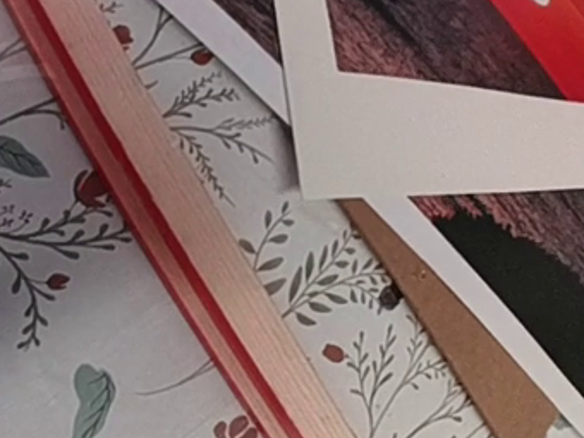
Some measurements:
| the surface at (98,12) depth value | 16.1 cm |
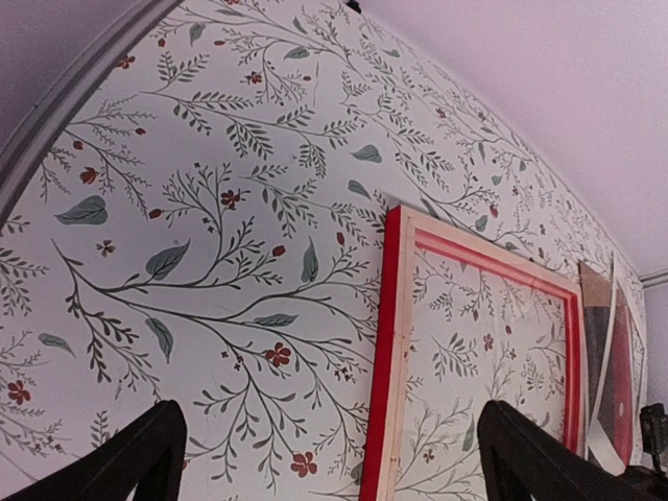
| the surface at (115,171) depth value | 19.5 cm |
